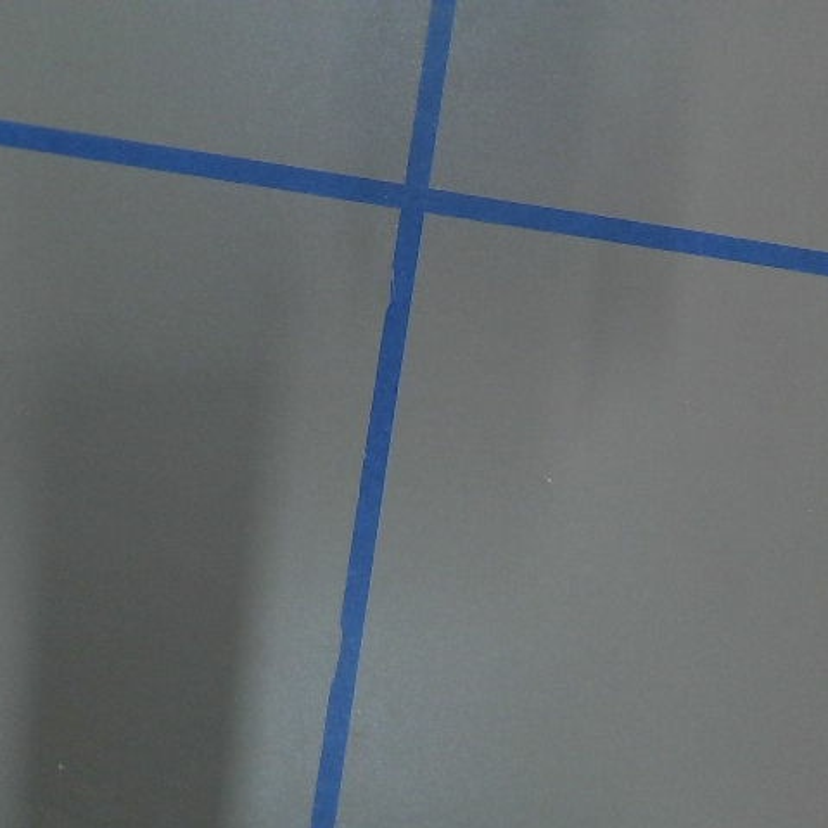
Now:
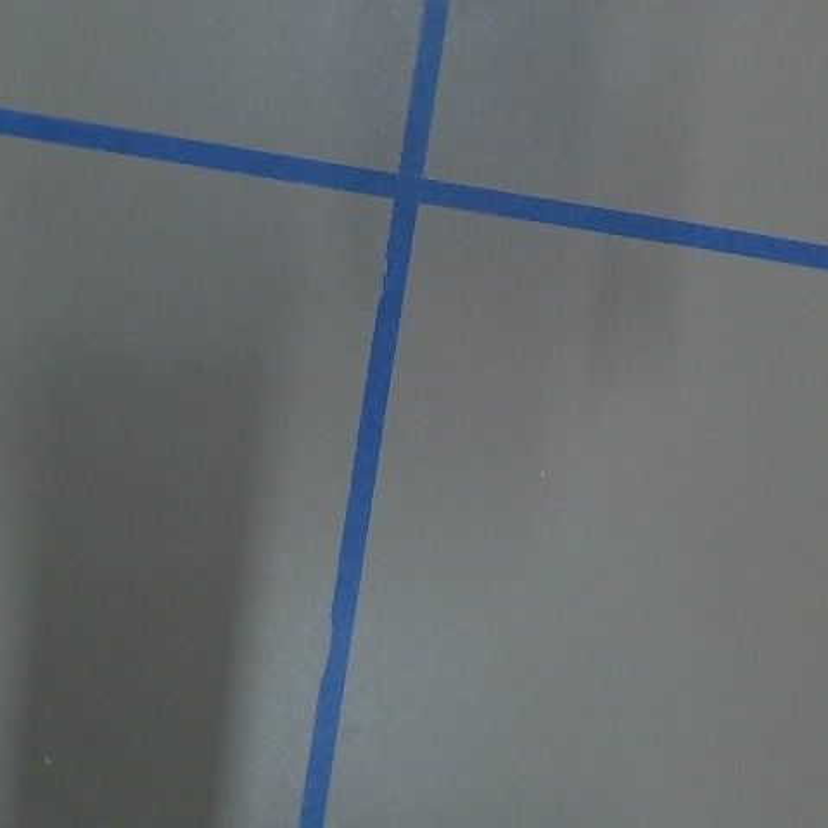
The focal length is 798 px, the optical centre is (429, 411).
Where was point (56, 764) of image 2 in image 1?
[69, 770]
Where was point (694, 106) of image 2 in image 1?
[694, 116]
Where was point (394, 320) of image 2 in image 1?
[402, 328]
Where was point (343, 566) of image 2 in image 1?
[352, 571]
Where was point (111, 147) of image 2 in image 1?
[122, 160]
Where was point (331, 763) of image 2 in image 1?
[341, 766]
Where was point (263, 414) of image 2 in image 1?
[273, 421]
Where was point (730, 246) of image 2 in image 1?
[731, 253]
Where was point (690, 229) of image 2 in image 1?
[692, 236]
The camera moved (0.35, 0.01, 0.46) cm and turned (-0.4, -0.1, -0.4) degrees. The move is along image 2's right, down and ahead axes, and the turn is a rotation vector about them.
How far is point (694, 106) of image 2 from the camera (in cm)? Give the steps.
In image 1: (694, 116)
Lens distortion: small
Without the rotation = (694, 116) rotated by (0.4, 0.1, 0.4) degrees = (698, 111)
Parallax in y = 111 − 106 = 5 px, too small to triangulate
Depth ≈ 33.5 cm
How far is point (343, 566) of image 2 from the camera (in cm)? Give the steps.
In image 1: (352, 571)
Lens distortion: small
Without the rotation = (352, 571) rotated by (0.4, 0.1, 0.4) degrees = (352, 565)
Parallax in x = 352 − 343 = 9 px, too small to triangulate
Depth ≈ 33.2 cm
